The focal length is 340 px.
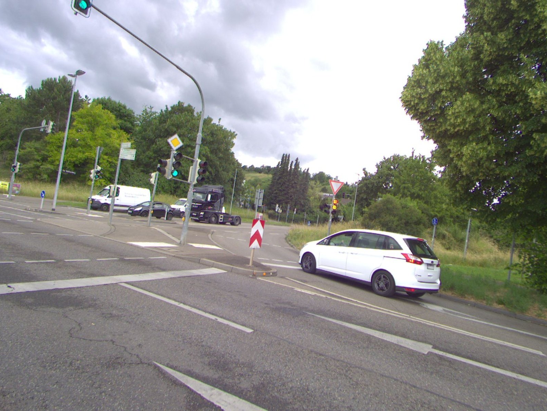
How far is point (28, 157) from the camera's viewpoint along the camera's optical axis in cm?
4681

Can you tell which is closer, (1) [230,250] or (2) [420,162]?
(1) [230,250]

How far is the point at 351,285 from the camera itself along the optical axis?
9677mm

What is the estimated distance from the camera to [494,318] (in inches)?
322

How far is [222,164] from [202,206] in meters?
30.6

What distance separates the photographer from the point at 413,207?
89.5 ft

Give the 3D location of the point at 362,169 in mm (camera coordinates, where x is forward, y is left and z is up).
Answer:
(44752, -11855, 4595)

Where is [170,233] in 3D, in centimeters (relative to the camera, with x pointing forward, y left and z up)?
(1622, 493, -130)

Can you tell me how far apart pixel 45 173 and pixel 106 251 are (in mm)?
43633

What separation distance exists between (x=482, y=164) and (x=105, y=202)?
101 feet

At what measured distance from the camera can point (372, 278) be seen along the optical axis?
888 centimetres

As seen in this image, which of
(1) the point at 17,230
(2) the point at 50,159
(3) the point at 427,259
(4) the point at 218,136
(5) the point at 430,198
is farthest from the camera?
(4) the point at 218,136

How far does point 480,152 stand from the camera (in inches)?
362

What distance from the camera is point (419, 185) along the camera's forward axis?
33.8m

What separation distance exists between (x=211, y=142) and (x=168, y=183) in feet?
36.1

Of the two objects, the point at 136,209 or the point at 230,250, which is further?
the point at 136,209

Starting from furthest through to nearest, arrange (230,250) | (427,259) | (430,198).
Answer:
(430,198), (230,250), (427,259)

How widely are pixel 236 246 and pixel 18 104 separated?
50.6 meters

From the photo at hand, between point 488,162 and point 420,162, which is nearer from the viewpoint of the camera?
point 488,162

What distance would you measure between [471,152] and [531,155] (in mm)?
1428

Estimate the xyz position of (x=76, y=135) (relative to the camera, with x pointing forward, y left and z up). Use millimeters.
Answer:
(46290, 26651, 9048)

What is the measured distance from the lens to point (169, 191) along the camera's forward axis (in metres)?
55.5

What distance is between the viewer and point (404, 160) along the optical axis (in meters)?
43.3
